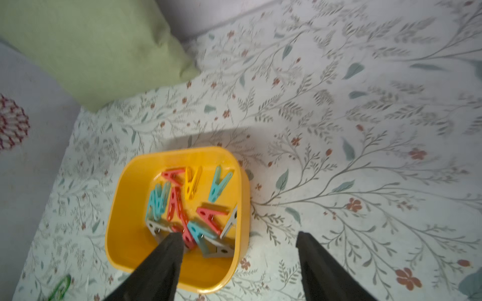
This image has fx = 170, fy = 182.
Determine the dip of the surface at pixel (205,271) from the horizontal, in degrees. about 79 deg
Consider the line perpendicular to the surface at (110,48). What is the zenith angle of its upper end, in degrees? about 73 deg
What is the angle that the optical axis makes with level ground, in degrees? about 61 deg
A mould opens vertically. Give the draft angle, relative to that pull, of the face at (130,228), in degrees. about 9 deg
